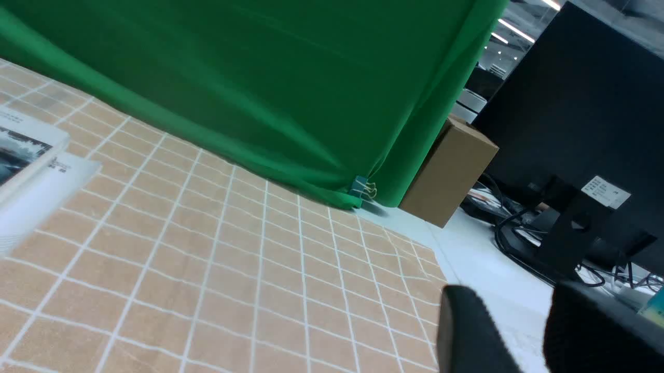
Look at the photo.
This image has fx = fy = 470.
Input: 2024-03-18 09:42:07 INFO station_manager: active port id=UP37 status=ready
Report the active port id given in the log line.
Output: UP37
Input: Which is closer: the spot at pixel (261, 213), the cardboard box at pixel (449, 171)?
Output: the spot at pixel (261, 213)
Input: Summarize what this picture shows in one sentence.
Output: A tan surface with a white grid lies in front of a green cloth backdrop, with a brown box, a black monitor and cables to the right and dark gripper fingers at the bottom edge.
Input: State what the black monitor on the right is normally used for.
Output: Displaying images from a computer
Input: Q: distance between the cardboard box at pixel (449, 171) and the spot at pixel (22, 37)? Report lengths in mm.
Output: approximately 537 millimetres
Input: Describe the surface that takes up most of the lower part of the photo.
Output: It is a flat tan surface marked with a grid of white lines.
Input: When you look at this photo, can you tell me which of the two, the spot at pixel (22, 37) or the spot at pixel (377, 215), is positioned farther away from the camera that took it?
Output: the spot at pixel (377, 215)
